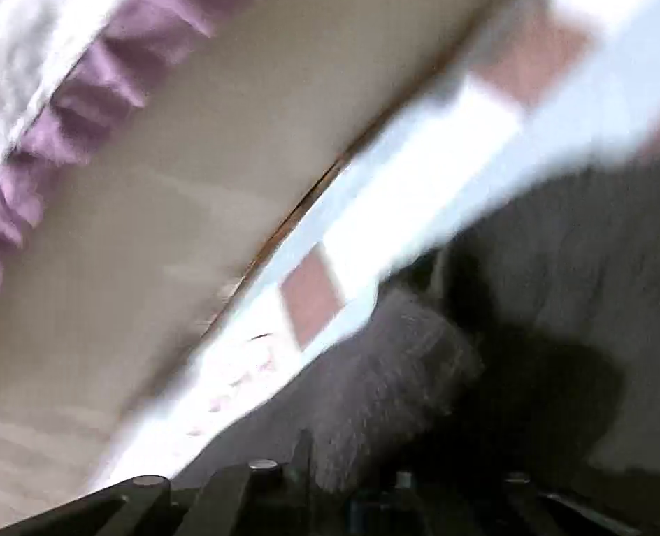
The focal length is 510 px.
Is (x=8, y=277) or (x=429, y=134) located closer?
(x=429, y=134)

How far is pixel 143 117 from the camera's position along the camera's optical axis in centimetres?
31.2

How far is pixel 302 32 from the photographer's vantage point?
30.4cm

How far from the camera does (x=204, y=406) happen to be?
0.317 m

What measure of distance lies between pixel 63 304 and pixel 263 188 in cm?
18.8

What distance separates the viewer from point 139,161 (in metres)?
0.330

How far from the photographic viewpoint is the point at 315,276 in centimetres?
28.8

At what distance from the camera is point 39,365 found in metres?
0.410

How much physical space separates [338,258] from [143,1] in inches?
6.79

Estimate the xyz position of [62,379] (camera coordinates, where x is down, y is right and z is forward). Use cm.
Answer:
(9.7, -24.6, 42.6)

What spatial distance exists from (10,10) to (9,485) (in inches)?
20.84

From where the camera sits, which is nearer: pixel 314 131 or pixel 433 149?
pixel 433 149

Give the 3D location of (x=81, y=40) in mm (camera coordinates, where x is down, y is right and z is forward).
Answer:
(-129, -136, 245)

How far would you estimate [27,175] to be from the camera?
0.301 metres

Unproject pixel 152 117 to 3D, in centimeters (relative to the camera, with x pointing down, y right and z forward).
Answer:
(-9.9, -11.4, 31.4)

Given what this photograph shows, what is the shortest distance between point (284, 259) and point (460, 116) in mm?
137

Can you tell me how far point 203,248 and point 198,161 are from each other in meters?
0.071

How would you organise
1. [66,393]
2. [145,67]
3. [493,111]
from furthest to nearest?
1. [66,393]
2. [145,67]
3. [493,111]

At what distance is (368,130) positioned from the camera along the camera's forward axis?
0.328 m

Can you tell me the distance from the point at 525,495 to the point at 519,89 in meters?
0.210

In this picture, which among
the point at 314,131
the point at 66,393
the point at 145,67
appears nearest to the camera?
the point at 145,67

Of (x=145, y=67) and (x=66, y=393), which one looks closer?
(x=145, y=67)

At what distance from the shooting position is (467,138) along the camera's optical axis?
0.246 metres
